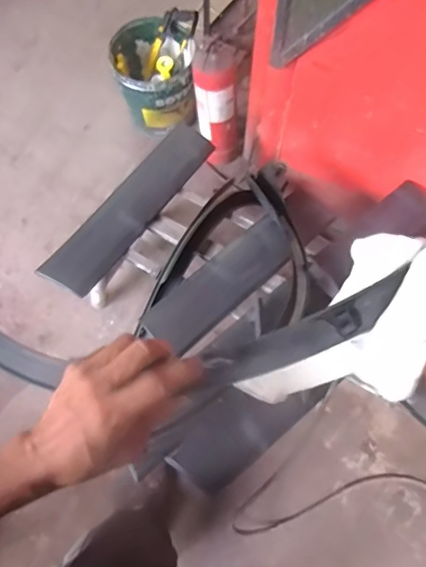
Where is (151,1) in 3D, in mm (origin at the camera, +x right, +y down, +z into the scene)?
(-257, -1191, 2039)

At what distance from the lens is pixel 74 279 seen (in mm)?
1198

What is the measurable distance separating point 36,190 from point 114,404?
1.521 meters

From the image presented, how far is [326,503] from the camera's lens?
1.332 meters

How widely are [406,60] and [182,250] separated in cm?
67.3

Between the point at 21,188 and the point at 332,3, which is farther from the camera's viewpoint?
the point at 21,188

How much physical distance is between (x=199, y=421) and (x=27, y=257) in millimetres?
927

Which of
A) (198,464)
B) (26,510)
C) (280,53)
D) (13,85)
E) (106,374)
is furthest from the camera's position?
(13,85)

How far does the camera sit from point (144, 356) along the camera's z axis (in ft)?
1.283

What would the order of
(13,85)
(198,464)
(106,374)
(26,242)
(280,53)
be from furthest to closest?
(13,85) > (26,242) > (280,53) > (198,464) > (106,374)

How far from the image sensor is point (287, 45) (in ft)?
3.793

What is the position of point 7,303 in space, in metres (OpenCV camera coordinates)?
(-0.664, 0.066, 1.568)

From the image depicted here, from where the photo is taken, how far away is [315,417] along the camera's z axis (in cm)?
110.3

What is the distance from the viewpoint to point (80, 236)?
123.4cm

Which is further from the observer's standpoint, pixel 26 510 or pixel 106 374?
pixel 26 510

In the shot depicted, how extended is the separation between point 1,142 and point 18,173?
156mm

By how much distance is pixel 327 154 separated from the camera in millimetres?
1410

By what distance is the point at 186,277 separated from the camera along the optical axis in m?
1.240

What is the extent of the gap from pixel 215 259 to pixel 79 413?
0.880 meters

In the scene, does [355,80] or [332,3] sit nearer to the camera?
[332,3]

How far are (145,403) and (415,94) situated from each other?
1069mm

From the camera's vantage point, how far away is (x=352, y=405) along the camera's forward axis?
145.0cm

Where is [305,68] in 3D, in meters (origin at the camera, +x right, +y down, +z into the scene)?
(0.231, -0.538, 1.214)
